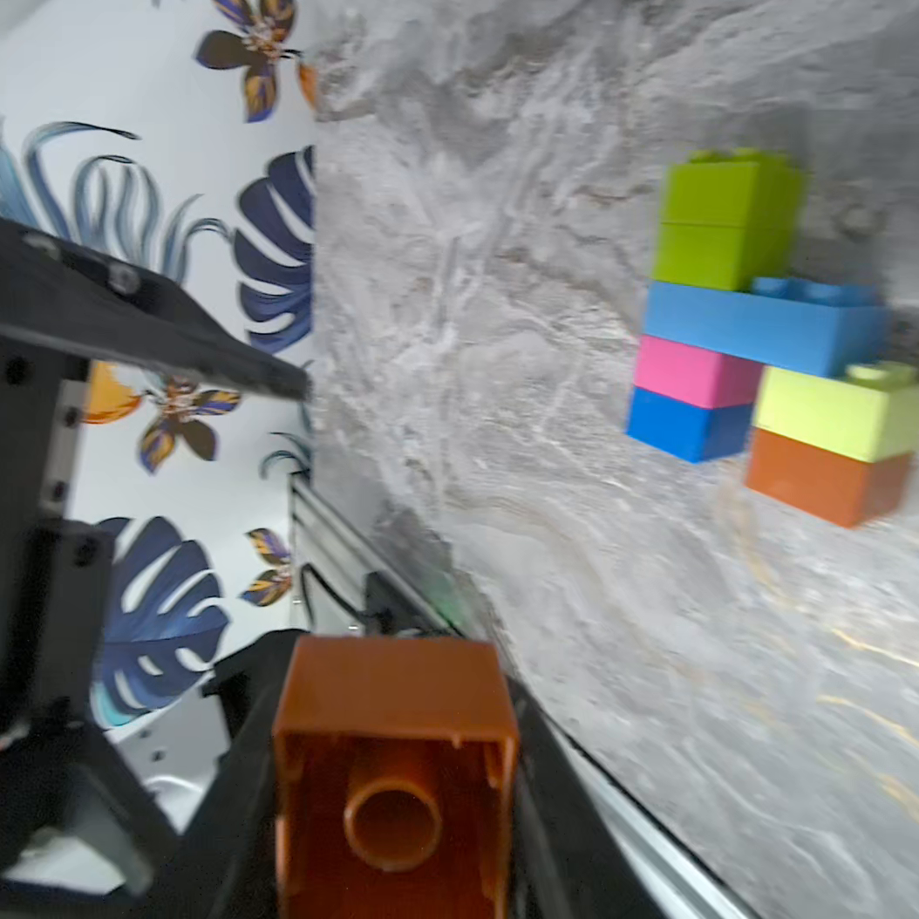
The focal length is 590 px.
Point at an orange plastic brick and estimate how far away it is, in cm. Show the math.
Position in the image: (393, 720)
Endpoints: (277, 777), (512, 777)
Apparent span = 512 - 277 = 235 px
Physical span: about 3.0 cm
Depth = focal length * physical span / apparent span = 590 * 3.0 / 235 = 7.5 cm
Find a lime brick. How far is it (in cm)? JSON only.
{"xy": [858, 415], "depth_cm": 16.3}
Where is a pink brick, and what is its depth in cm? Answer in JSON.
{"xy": [707, 379], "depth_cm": 19.9}
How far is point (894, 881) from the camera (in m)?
0.186
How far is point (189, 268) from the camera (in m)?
0.589
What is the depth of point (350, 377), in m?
0.508
